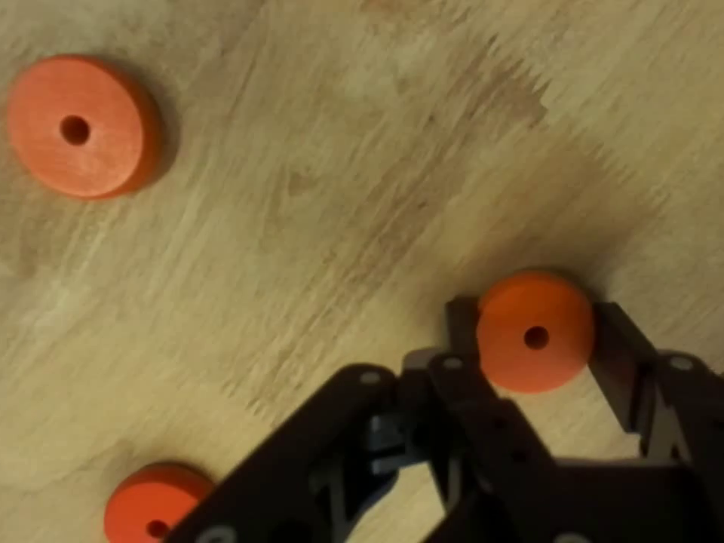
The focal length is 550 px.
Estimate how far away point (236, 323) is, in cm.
17.0
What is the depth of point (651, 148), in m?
0.157
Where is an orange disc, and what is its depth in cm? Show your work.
Position in the image: (535, 366)
Edges: (535, 269), (535, 394)
Size in pixels = 394 − 269 = 125 px
Physical size ≈ 3.7 cm
Distance from the camera = focal length × physical size / size in pixels = 550 × 3.7 / 125 = 16.3 cm
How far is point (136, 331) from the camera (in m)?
0.170
